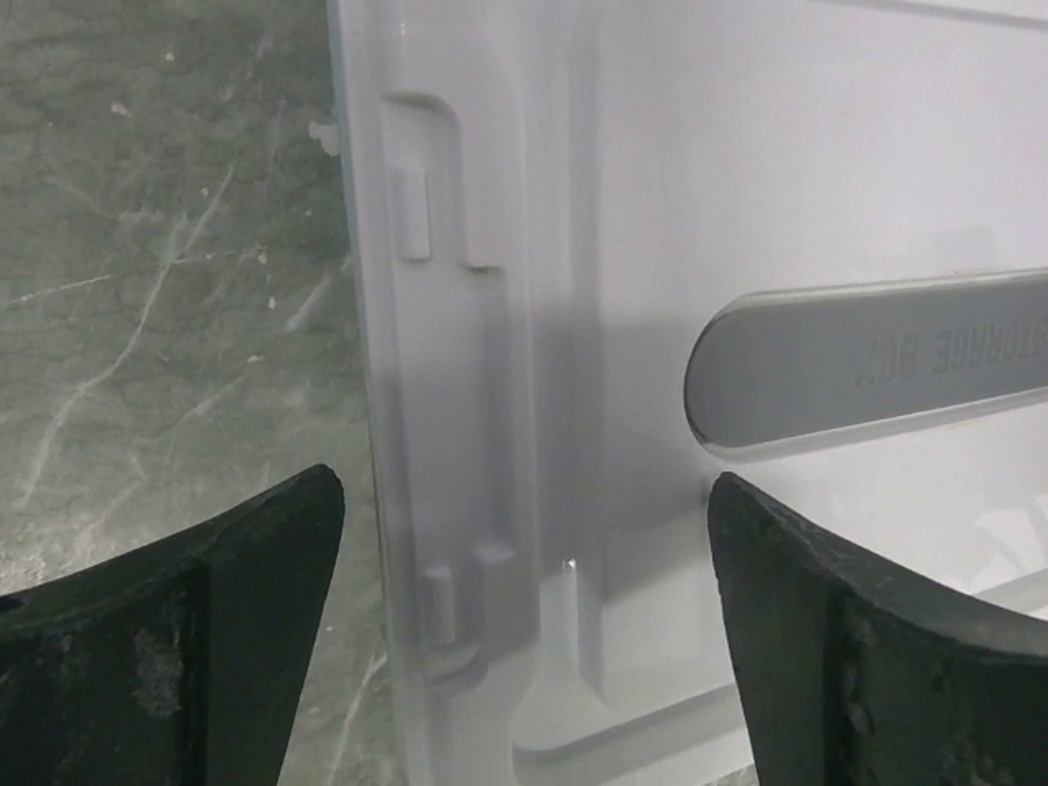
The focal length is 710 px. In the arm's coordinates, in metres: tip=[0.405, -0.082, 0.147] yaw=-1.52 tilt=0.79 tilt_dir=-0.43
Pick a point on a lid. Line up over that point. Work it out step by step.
Lid: pixel (642, 164)
Where the gripper would land: (522, 480)
Gap right in the image ≈ 0.016 m
Gap up in the image ≈ 0.062 m
Image right, in the arm's axes = (cos(yaw), sin(yaw)) = (cos(-1.52), sin(-1.52)) = (0.051, -0.999)
Image up, in the arm's axes = (-sin(yaw), cos(yaw)) = (0.999, 0.051)
Move = gap right × image right + gap up × image up = 0.016 × (0.051, -0.999) + 0.062 × (0.999, 0.051) = (0.063, -0.013) m
Target = tip + move = (0.405, -0.082) + (0.063, -0.013) = (0.468, -0.095) m
Distance to move = √(0.063² + (-0.013)²) = 0.064 m
Lined up to begin with (within 0.02 m)? 0.064 ≥ 0.02, so no
